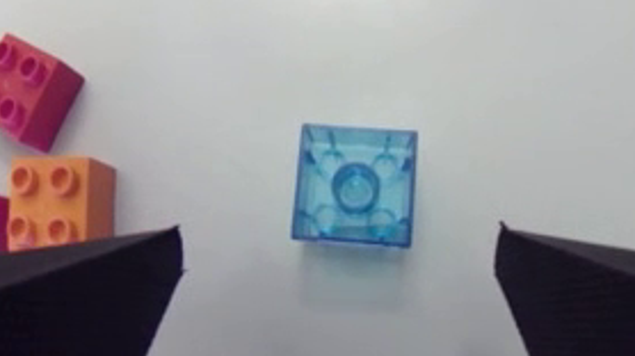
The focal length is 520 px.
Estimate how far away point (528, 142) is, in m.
0.159
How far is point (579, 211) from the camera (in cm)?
15.2
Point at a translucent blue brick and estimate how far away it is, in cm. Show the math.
Pixel: (355, 160)
Edges: (298, 181), (412, 189)
Size in pixels = √((412 - 298)² + (189 - 181)²) = 114 px
Actual size ≈ 3.1 cm
Distance = focal length × actual size / size in pixels = 520 × 3.1 / 114 = 14.1 cm
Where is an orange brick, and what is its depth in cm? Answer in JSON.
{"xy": [62, 188], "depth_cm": 14.3}
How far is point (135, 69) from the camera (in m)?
0.174
